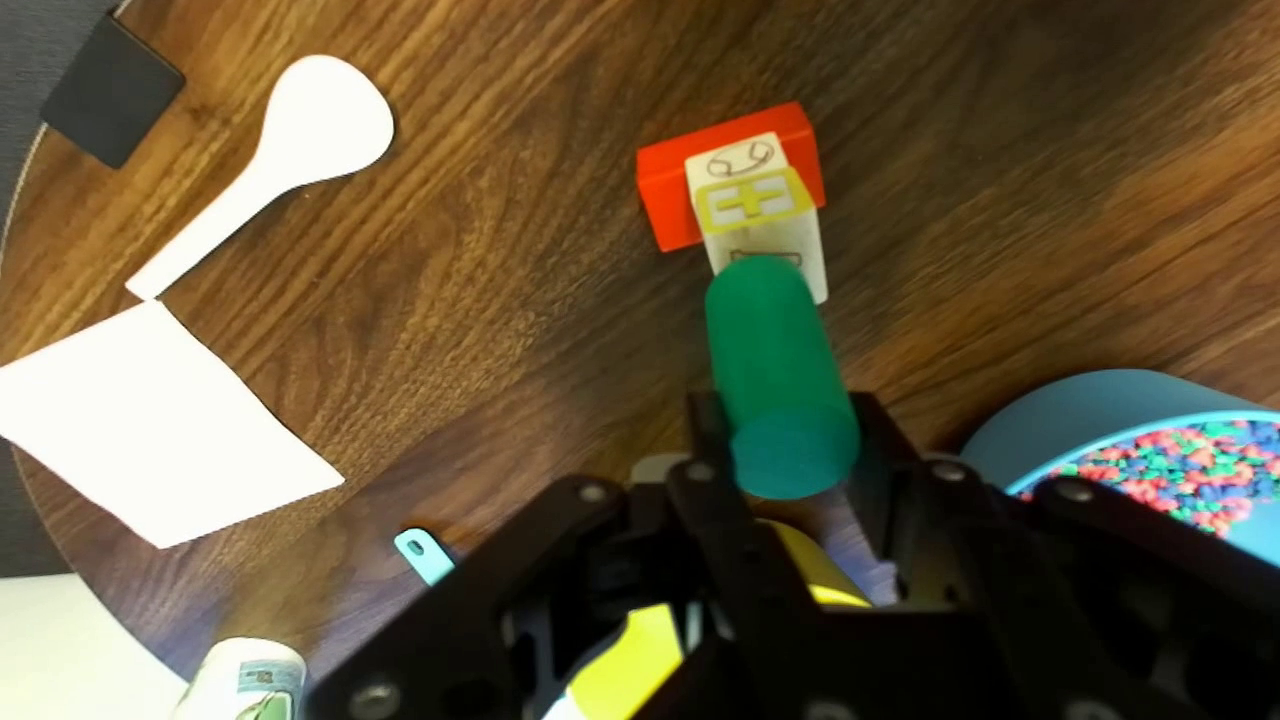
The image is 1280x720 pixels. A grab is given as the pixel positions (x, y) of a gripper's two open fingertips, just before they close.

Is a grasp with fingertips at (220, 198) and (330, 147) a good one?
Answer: No

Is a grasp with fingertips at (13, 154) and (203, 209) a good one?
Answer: No

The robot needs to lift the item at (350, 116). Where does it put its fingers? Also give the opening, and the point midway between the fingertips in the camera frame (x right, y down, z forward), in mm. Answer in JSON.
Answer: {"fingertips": [[221, 137], [325, 210]], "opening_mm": 41, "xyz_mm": [-135, -69, 268]}

